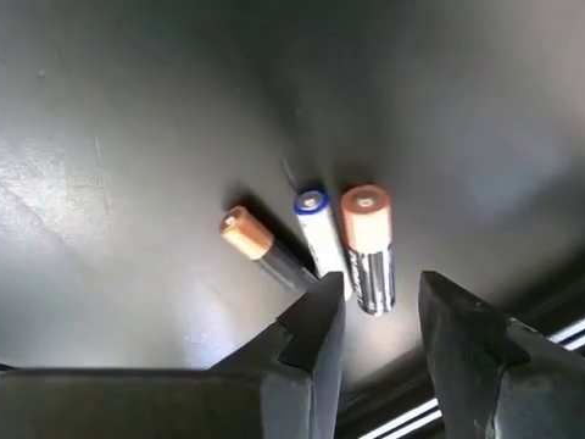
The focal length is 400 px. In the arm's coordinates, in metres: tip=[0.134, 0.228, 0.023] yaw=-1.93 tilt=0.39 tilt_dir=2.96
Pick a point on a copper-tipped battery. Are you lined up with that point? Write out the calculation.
Copper-tipped battery: at (366, 201)
Spot straight below the gripper: (370, 252)
Offset right in the picture ~ -0.002 m
Offset up in the picture ~ 0.015 m
Picture right, in the arm's axes = (cos(yaw), sin(yaw)) = (cos(-1.93), sin(-1.93)) = (-0.352, -0.936)
Picture up, in the arm's axes = (-sin(yaw), cos(yaw)) = (0.936, -0.352)
Move = offset right * picture right + offset up * picture up = -0.002 * (-0.352, -0.936) + 0.015 * (0.936, -0.352) = (0.015, -0.003) m
New position = tip + move = (0.134, 0.228) + (0.015, -0.003) = (0.149, 0.225) m
Distance to move = sqrt(0.015**2 + (-0.003)**2) = 0.015 m
Lined up (within 0.02 m)? 0.015 < 0.02, so yes
